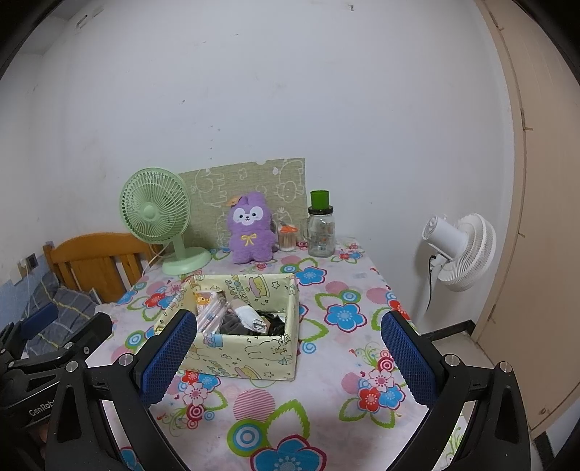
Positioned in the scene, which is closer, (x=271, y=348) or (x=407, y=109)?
(x=271, y=348)

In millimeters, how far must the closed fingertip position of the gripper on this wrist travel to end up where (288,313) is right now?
163

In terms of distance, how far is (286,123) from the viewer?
0.62m

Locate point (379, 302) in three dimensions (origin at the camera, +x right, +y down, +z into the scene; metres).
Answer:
(0.191, 0.113, 0.429)

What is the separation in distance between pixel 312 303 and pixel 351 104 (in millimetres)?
622

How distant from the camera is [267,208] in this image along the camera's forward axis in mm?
677

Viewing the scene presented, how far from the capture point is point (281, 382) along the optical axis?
0.922 ft

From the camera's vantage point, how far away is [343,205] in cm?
73.5

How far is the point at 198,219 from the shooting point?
2.437 ft

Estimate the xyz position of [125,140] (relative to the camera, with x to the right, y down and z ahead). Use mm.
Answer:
(-613, -408, 600)

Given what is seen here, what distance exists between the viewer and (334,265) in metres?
0.59

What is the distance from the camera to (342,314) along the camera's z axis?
0.41 metres

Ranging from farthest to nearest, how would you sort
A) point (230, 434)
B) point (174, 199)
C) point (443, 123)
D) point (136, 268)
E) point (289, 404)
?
point (136, 268) → point (443, 123) → point (174, 199) → point (289, 404) → point (230, 434)

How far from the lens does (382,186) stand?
0.71 metres

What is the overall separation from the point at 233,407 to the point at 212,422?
0.04m

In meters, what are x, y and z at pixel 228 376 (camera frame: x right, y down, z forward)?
(-0.089, 0.191, 0.286)

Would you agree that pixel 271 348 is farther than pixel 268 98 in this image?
No

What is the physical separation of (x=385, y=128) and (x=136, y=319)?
923mm

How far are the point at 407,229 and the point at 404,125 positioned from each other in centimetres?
39.3

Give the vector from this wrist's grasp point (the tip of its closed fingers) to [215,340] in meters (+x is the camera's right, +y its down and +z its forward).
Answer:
(-0.092, 0.078, 0.121)

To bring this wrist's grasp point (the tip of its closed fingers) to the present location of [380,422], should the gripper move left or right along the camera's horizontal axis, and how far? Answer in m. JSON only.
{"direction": "right", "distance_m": 0.115}

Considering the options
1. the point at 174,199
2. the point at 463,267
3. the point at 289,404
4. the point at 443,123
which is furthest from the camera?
the point at 443,123

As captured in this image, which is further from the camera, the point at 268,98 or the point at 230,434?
the point at 268,98

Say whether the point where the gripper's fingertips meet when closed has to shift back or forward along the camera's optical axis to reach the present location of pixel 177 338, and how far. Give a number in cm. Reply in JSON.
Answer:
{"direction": "back", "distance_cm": 4.3}

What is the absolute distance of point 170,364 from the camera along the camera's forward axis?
0.08 metres

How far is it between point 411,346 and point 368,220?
73.2 cm

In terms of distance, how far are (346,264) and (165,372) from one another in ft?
1.84
